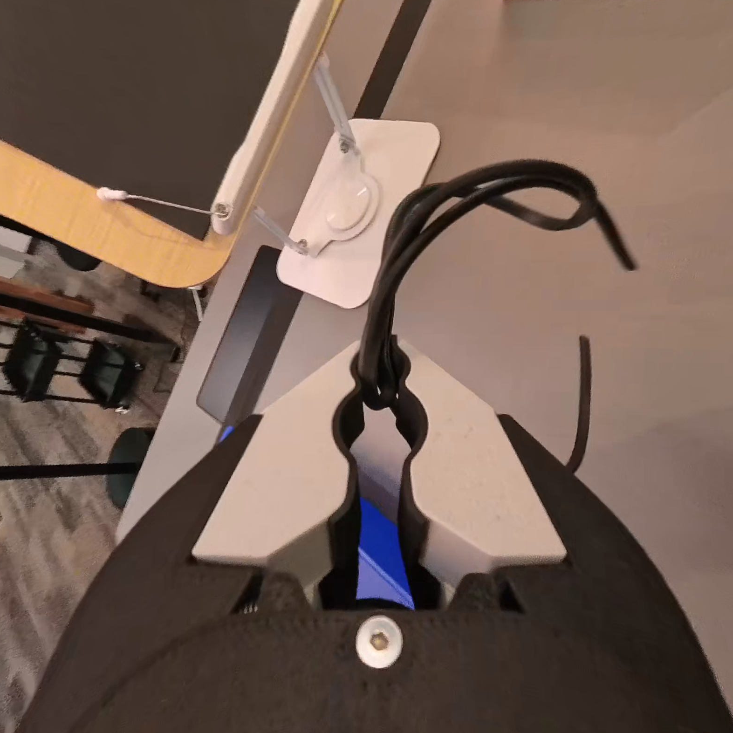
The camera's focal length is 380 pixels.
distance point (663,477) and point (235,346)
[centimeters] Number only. 50.7
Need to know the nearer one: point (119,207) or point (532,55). point (119,207)
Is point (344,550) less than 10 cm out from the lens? Yes.
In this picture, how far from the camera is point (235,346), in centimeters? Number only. 54.8
